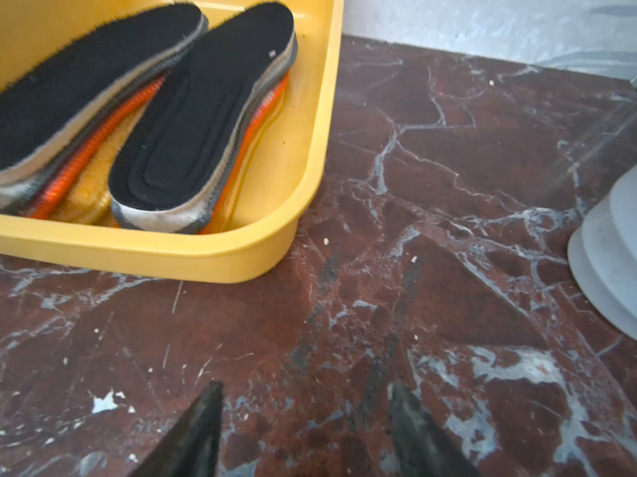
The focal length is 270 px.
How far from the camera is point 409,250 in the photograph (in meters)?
0.193

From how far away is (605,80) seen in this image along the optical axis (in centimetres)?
33.4

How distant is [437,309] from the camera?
0.174 meters

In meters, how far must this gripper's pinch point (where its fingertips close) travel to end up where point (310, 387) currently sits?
0.055

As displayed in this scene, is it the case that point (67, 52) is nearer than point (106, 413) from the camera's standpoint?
No

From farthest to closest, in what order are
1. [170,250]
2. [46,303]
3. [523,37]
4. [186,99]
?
[523,37], [186,99], [46,303], [170,250]

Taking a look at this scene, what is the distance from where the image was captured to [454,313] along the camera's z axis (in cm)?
17.4

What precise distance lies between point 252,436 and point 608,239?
8.87 inches

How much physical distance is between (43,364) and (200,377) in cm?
8.4

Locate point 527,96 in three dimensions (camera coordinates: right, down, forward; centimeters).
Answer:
(22.2, -14.1, 30.3)

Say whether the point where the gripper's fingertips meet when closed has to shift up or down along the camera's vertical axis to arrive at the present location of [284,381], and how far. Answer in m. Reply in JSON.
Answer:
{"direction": "down", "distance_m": 0.021}

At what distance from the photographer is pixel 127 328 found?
14.7cm

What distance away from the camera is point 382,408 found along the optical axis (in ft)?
0.470

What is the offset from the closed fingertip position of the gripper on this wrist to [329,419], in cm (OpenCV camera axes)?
(1.0, 3.6, 4.3)

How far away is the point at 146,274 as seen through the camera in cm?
14.1

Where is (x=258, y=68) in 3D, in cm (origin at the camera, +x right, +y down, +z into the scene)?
(-4.7, -12.1, 20.4)

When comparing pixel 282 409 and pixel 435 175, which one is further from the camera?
pixel 435 175

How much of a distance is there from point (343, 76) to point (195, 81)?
159 millimetres

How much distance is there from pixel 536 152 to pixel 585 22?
203mm

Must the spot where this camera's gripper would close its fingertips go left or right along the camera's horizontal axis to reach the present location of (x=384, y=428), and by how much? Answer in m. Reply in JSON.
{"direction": "right", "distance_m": 0.039}

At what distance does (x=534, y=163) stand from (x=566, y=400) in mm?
181

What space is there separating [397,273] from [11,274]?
0.798 feet

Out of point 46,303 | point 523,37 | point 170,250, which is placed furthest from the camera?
point 523,37

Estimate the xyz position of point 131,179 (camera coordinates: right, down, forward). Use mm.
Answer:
(-110, -32, 152)

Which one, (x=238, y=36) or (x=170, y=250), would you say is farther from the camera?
(x=238, y=36)

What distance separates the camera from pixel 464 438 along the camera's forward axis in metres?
0.141

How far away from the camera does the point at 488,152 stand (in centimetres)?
25.2
